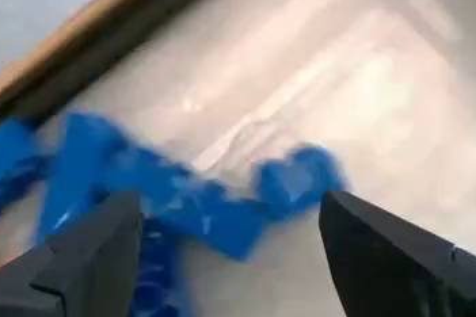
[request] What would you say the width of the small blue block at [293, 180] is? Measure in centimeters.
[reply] 2.0 cm
